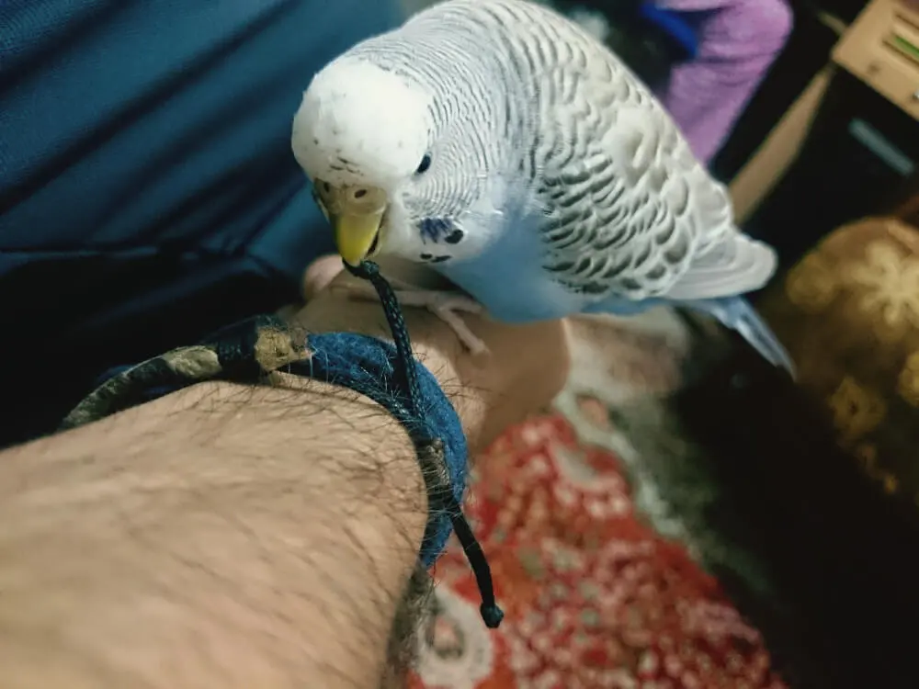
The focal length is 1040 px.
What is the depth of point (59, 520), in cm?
12.5
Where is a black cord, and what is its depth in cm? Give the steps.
Pixel: (414, 396)
Opposite edges: (368, 261), (497, 625)
Size in the image = √((497 − 368)² + (625 − 261)²) = 386 px
True size ≈ 6.7 cm
Depth = focal length × true size / size in the image = 1040 × 6.7 / 386 = 18.1 cm
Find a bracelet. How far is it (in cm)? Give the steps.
Pixel: (334, 368)
Opposite edges: (153, 357), (466, 460)
Size in the image = √((466 − 153)² + (460 − 357)²) = 330 px
True size ≈ 5.5 cm
Depth = focal length × true size / size in the image = 1040 × 5.5 / 330 = 17.3 cm
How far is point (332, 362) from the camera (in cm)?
17.6
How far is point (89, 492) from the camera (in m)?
0.130
